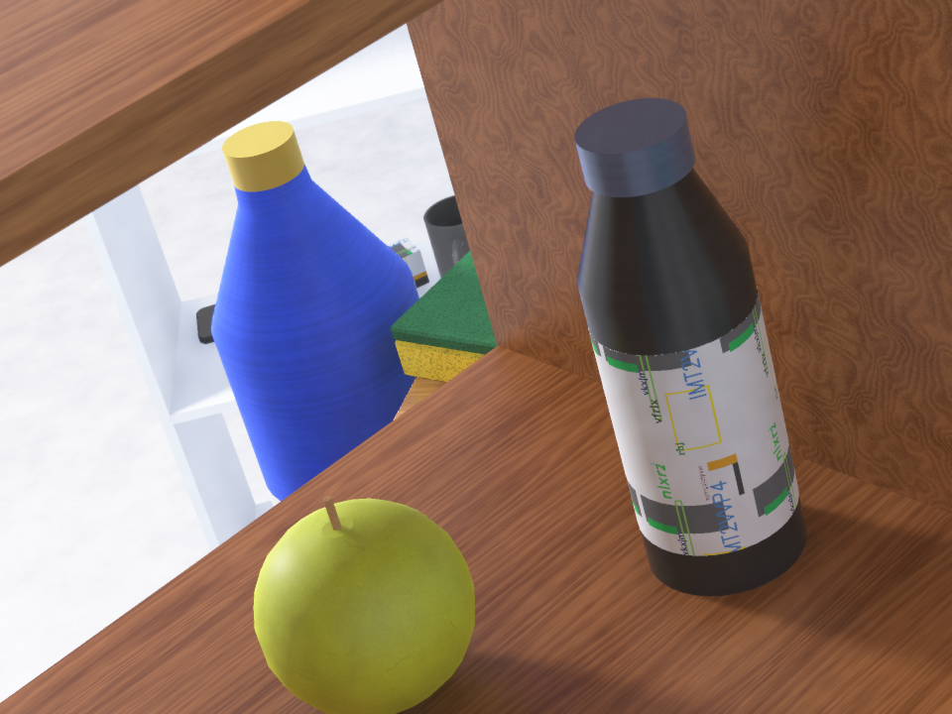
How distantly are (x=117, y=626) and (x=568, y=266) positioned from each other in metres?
0.184

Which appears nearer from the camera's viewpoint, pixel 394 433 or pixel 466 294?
pixel 394 433

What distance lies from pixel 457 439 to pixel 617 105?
0.177 meters

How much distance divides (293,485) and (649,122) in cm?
39.8

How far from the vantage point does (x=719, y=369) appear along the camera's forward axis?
1.970 ft

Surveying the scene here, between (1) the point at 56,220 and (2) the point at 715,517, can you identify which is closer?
(1) the point at 56,220

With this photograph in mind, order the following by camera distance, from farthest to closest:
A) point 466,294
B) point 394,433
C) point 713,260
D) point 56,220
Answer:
point 466,294 → point 394,433 → point 713,260 → point 56,220

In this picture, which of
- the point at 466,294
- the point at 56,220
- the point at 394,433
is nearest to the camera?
the point at 56,220

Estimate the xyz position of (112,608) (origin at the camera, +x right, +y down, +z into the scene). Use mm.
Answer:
(-421, 291, 2585)

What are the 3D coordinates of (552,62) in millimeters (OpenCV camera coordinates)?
(23, -89, 673)

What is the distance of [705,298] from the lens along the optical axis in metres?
0.589

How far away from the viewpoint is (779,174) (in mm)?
622

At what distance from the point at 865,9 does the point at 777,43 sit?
0.036 metres

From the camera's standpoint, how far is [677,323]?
0.591 m

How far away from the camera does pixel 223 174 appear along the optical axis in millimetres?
3495

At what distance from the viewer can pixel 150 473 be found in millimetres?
2810

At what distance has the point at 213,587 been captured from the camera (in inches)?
27.69

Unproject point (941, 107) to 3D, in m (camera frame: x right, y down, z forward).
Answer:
(0.117, -0.063, 0.562)

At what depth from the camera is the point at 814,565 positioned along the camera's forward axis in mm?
641

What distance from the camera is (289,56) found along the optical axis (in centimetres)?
37.4

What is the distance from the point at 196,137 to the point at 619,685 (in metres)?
0.295

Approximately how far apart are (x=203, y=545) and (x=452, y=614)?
2068 mm

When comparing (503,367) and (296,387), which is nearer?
(503,367)
